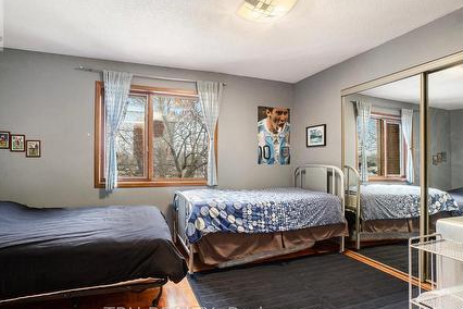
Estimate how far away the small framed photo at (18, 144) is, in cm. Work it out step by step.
Edge pixels: (17, 133), (17, 152)
Physical size: about 22.5 cm
Apparent size = 152 - 133 = 19 px
Focal length: about 230 px
Distance from the camera = focal length * physical size / apparent size = 230 * 22.5 / 19 = 272.4 cm
